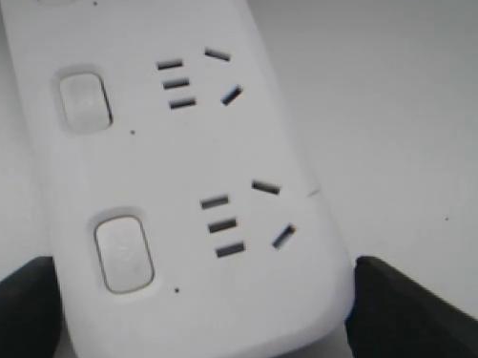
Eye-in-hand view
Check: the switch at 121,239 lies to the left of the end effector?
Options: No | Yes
Yes
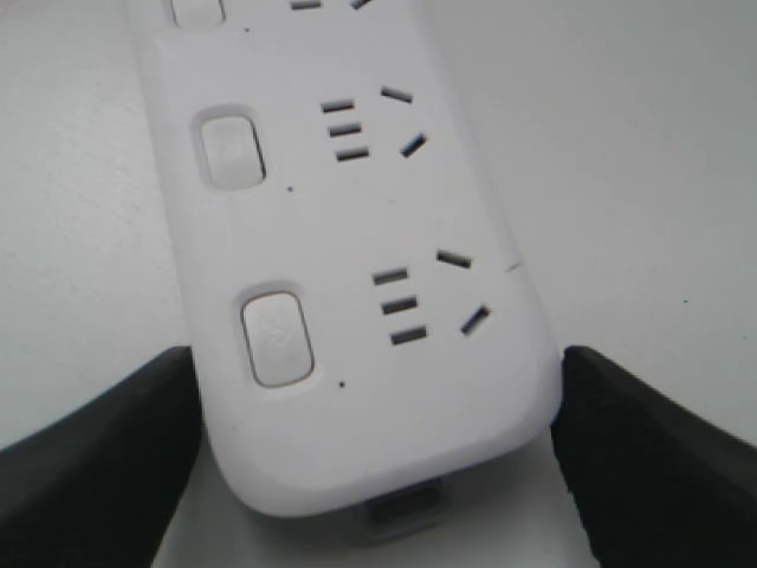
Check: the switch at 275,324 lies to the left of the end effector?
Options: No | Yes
Yes
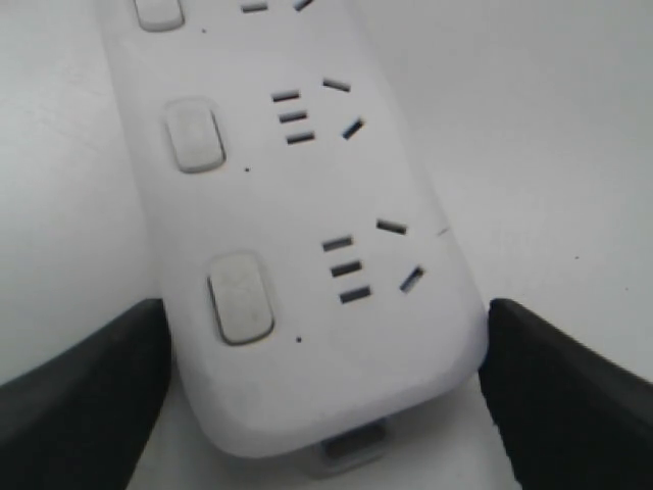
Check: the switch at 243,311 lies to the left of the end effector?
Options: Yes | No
Yes
